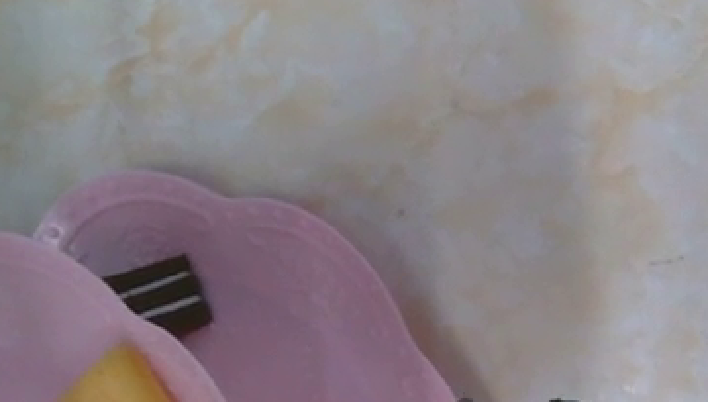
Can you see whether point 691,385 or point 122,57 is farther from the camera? Point 122,57
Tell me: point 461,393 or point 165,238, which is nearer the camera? Point 461,393
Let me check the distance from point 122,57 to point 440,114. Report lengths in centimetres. 14.6 cm
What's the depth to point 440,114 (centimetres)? 33.2 cm
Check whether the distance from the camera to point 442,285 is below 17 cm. No
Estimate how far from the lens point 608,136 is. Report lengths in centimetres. 30.3 cm
